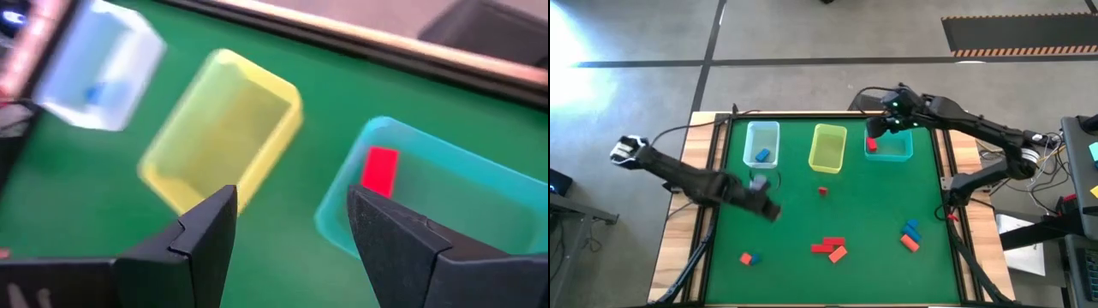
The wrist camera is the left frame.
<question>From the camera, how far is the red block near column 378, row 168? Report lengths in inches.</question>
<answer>11.6 inches</answer>
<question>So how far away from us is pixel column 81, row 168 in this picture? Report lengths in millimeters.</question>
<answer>491 millimeters</answer>
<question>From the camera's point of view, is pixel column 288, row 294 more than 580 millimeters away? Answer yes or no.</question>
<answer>no</answer>
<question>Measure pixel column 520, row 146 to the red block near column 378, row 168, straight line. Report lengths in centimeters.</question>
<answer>15.0 centimeters</answer>
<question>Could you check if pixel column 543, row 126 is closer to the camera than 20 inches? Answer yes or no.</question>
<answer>yes</answer>
